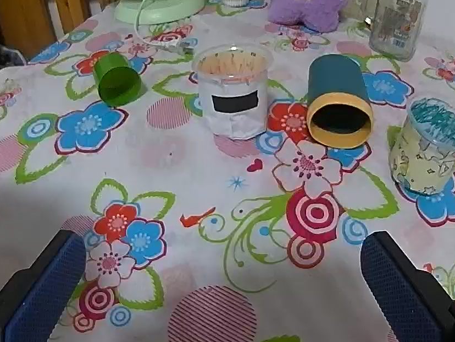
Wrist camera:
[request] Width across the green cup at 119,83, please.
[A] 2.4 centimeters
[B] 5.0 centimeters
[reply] [B]
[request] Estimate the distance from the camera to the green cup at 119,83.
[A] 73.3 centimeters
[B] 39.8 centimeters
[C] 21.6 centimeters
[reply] [B]
